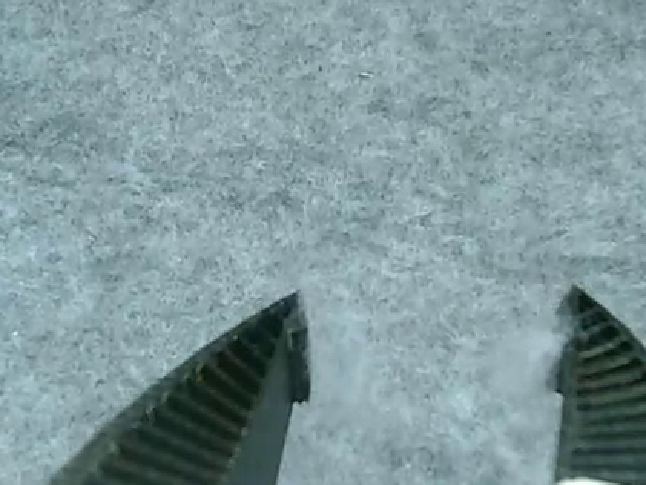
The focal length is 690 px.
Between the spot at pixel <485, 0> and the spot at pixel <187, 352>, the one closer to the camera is the spot at pixel <187, 352>.
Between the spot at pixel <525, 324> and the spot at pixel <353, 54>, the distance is 8.6 cm.
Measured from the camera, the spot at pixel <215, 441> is 9.8 cm away.
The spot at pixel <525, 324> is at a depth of 17.0 cm.
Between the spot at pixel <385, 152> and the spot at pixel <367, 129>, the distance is 0.8 cm.
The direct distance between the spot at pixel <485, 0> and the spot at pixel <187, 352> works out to 12.6 cm.
